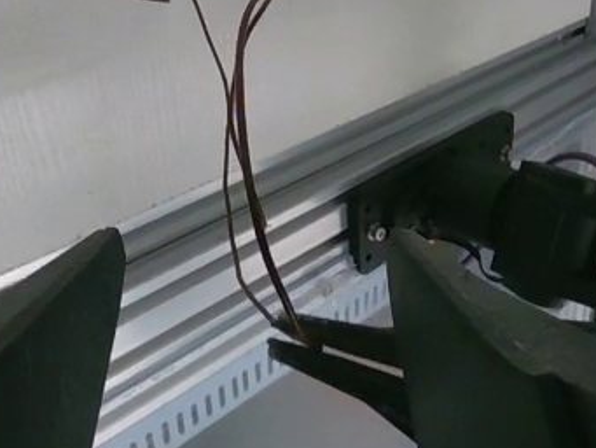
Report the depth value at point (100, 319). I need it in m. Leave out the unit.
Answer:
0.132
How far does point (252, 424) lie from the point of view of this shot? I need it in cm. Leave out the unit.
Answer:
49.1
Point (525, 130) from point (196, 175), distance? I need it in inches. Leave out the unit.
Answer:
14.7
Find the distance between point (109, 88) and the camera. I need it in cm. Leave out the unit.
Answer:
31.7
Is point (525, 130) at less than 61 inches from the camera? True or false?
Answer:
true
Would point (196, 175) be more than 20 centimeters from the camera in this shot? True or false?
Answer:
true
